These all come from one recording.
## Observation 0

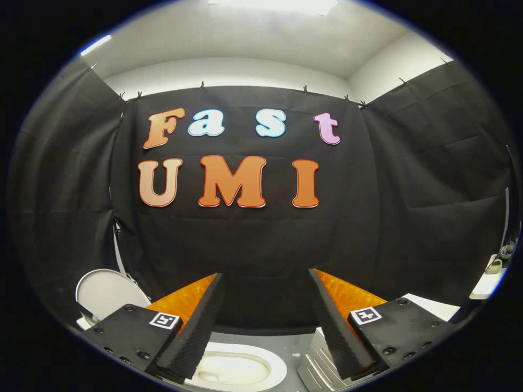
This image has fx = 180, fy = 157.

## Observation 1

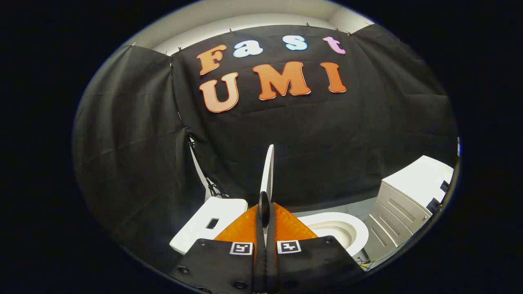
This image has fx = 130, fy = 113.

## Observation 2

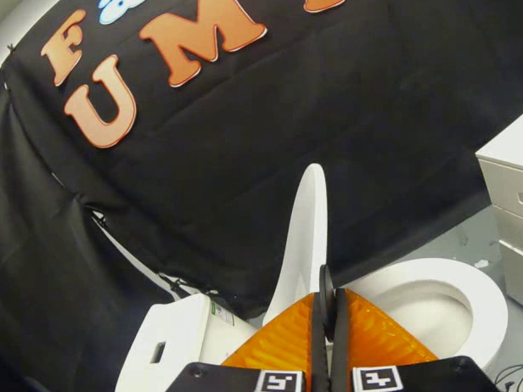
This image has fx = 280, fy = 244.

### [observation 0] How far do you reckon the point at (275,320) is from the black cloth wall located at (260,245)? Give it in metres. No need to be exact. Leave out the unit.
0.70

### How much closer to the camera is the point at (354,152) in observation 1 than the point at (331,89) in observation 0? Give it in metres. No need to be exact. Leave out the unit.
1.03

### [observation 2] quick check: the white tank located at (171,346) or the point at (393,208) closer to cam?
white tank located at (171,346)

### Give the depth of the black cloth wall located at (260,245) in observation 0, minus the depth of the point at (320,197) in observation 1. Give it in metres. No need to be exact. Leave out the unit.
-0.19

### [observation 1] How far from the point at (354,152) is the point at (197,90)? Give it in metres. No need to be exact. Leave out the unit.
1.43

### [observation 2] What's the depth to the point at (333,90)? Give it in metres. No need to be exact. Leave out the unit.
0.85

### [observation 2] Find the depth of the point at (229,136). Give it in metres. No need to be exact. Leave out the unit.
0.94

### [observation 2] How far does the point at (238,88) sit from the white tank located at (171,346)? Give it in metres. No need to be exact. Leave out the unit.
0.84

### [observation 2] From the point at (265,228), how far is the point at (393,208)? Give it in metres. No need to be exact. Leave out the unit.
0.54

